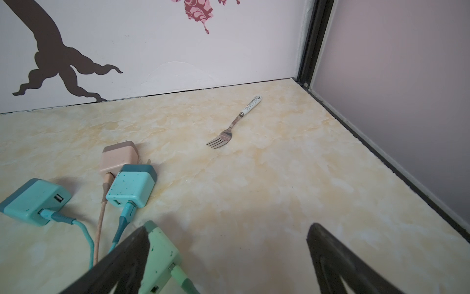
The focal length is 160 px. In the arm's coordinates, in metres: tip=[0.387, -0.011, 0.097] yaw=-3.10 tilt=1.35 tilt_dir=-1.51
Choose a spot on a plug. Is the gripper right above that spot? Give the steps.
Plug: pixel (40, 195)
Going straight down, the gripper lands at: (231, 278)
Gap right in the image ≈ -0.221 m
Gap up in the image ≈ 0.070 m
Image right, in the arm's axes = (cos(yaw), sin(yaw)) = (cos(-3.10), sin(-3.10)) = (-0.999, -0.042)
Image up, in the arm's axes = (-sin(yaw), cos(yaw)) = (0.042, -0.999)
Move = gap right × image right + gap up × image up = -0.221 × (-0.999, -0.042) + 0.070 × (0.042, -0.999) = (0.224, -0.061) m
New position = tip + move = (0.387, -0.011) + (0.224, -0.061) = (0.611, -0.072) m
Distance to move = √(0.224² + (-0.061)²) = 0.232 m
Lined up (within 0.02 m)? 0.232 ≥ 0.02, so no
